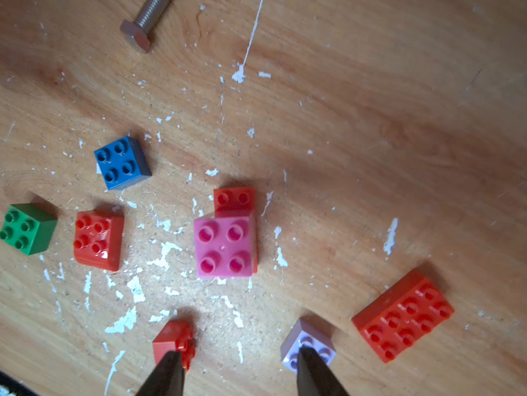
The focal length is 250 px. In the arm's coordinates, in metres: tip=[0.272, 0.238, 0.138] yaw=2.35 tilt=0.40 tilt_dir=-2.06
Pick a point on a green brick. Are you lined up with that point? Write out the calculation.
Green brick: pixel (29, 225)
Where the gripper would land: (259, 271)
Offset right in the image ≈ -0.195 m
Offset up in the image ≈ 0.036 m
Image right, in the arm's axes = (cos(yaw), sin(yaw)) = (cos(2.35), sin(2.35)) = (-0.703, 0.711)
Image up, in the arm's axes = (-sin(yaw), cos(yaw)) = (-0.711, -0.703)
Move = offset right × image right + offset up × image up = -0.195 × (-0.703, 0.711) + 0.036 × (-0.711, -0.703) = (0.111, -0.164) m
Target = tip + move = (0.272, 0.238) + (0.111, -0.164) = (0.383, 0.074) m
Distance to move = √(0.111² + (-0.164)²) = 0.198 m
Lined up (within 0.02 m)? 0.198 ≥ 0.02, so no
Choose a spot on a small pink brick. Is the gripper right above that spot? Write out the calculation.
Small pink brick: pixel (226, 239)
Where the gripper would land: (259, 271)
Offset right in the image ≈ -0.016 m
Offset up in the image ≈ 0.037 m
Image right, in the arm's axes = (cos(yaw), sin(yaw)) = (cos(2.35), sin(2.35)) = (-0.703, 0.711)
Image up, in the arm's axes = (-sin(yaw), cos(yaw)) = (-0.711, -0.703)
Move = offset right × image right + offset up × image up = -0.016 × (-0.703, 0.711) + 0.037 × (-0.711, -0.703) = (-0.015, -0.037) m
Target = tip + move = (0.272, 0.238) + (-0.015, -0.037) = (0.257, 0.201) m
Distance to move = √((-0.015)² + (-0.037)²) = 0.040 m
Lined up (within 0.02 m)? 0.040 ≥ 0.02, so no
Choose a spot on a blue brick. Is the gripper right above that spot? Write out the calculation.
Blue brick: pixel (121, 158)
Where the gripper would land: (259, 271)
Offset right in the image ≈ -0.112 m
Offset up in the image ≈ 0.088 m
Image right, in the arm's axes = (cos(yaw), sin(yaw)) = (cos(2.35), sin(2.35)) = (-0.703, 0.711)
Image up, in the arm's axes = (-sin(yaw), cos(yaw)) = (-0.711, -0.703)
Move = offset right × image right + offset up × image up = -0.112 × (-0.703, 0.711) + 0.088 × (-0.711, -0.703) = (0.016, -0.141) m
Target = tip + move = (0.272, 0.238) + (0.016, -0.141) = (0.288, 0.097) m
Distance to move = √(0.016² + (-0.141)²) = 0.142 m
Lined up (within 0.02 m)? 0.142 ≥ 0.02, so no
